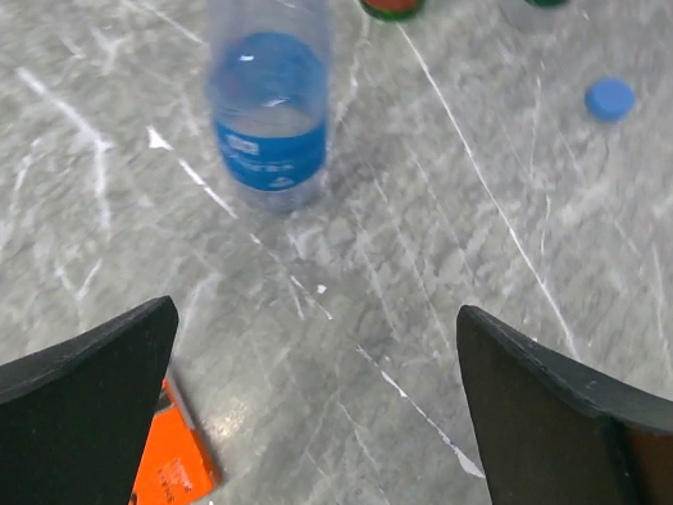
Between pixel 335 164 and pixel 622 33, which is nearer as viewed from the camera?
pixel 335 164

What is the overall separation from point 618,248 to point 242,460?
0.29m

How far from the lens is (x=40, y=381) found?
0.266 ft

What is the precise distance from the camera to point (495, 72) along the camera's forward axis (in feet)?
1.30

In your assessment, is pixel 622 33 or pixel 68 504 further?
pixel 622 33

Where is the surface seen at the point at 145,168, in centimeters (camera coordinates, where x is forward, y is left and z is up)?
(35.2, 13.5, 5.9)

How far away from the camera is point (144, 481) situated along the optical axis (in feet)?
0.87

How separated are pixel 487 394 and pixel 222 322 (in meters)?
0.23

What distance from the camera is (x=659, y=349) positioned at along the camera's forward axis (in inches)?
12.98

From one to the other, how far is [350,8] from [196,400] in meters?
0.32

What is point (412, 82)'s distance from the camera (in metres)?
0.39

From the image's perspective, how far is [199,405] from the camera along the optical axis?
302 millimetres

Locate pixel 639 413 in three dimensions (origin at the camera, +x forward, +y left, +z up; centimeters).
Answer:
(7.3, -4.4, -2.4)

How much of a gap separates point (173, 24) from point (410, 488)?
0.38 meters

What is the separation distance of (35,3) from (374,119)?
0.943ft

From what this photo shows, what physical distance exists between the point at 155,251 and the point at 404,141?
193mm

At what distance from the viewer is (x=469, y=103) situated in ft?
1.27

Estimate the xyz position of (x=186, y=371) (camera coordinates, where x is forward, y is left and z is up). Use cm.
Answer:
(30.8, 9.2, -7.3)

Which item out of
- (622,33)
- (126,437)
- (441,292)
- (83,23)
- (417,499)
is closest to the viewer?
(126,437)

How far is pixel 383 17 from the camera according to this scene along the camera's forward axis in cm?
40.4

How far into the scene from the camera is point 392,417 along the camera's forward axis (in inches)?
12.06

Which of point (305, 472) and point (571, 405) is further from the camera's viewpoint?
point (305, 472)

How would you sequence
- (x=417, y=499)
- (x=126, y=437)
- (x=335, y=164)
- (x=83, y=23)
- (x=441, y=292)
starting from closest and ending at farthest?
(x=126, y=437) → (x=417, y=499) → (x=441, y=292) → (x=335, y=164) → (x=83, y=23)
